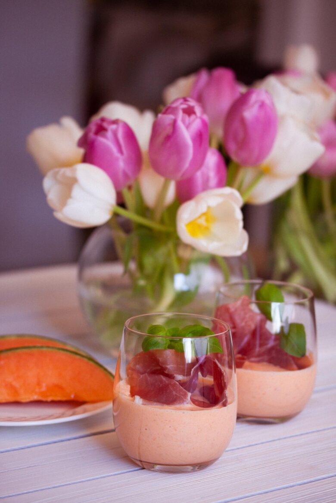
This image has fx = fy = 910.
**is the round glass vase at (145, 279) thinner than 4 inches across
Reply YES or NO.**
NO.

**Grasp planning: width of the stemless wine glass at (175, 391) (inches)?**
3

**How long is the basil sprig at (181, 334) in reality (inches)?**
2

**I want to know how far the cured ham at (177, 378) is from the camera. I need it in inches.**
24

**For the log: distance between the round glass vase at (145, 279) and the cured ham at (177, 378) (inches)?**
10

